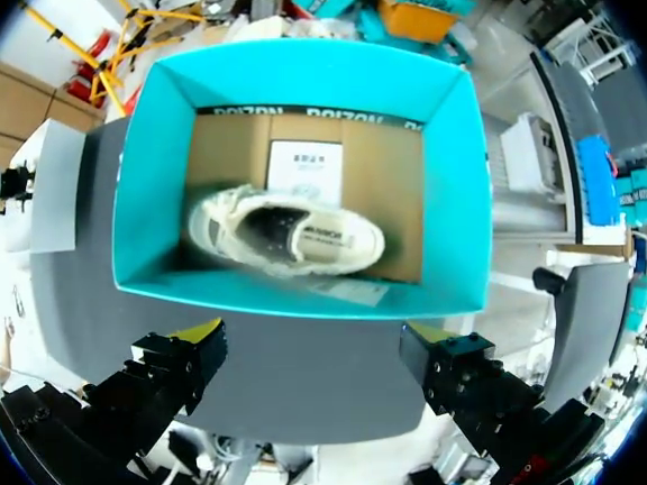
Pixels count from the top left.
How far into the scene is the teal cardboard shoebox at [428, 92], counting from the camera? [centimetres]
I'd estimate 24.8 cm.

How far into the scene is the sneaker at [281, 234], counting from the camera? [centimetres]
I'd estimate 26.9 cm.

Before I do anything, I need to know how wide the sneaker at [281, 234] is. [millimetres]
About 87 mm, judging by the image.

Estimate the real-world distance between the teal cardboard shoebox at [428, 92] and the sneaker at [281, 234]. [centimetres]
27.0 cm

